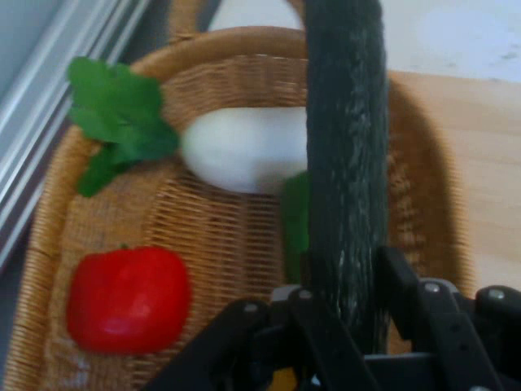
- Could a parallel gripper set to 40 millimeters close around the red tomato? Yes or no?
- no
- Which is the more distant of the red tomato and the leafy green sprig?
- The leafy green sprig, I'd say.
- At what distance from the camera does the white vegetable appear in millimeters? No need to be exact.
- Around 315 millimeters.
